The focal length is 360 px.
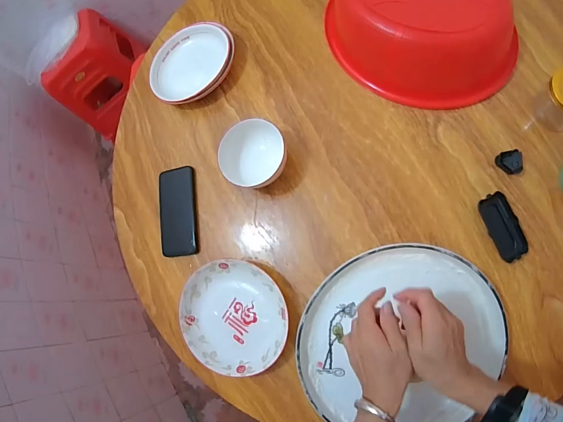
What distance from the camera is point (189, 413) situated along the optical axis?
4.539 feet

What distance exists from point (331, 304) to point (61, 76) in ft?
4.496

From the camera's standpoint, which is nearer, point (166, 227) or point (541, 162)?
point (541, 162)

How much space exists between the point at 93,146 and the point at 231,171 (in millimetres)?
1557

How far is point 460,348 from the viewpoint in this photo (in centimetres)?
36.3

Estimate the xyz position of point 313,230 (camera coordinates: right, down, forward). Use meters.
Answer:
(0.054, 0.032, 0.601)

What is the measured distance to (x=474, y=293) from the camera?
494 millimetres

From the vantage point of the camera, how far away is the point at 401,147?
0.585 meters

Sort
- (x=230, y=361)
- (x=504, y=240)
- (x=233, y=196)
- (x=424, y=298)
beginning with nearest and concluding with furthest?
(x=424, y=298) → (x=504, y=240) → (x=230, y=361) → (x=233, y=196)

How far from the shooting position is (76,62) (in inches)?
46.81

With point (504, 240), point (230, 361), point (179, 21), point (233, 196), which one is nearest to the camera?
point (504, 240)

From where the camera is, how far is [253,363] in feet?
1.887

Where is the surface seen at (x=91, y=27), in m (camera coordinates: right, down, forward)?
(-0.791, -0.752, 1.187)

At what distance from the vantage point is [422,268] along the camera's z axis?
52.7cm

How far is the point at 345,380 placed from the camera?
53.7cm

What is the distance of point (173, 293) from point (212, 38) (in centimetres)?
52.1

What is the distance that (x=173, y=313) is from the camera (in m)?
0.655

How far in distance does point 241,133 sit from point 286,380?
42.7cm

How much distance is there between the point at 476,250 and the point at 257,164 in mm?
387

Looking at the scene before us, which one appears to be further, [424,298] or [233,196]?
[233,196]

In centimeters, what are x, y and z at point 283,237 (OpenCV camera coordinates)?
(0.4, 4.5, 61.3)

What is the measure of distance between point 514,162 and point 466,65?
18.4cm

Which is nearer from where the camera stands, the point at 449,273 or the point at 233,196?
the point at 449,273
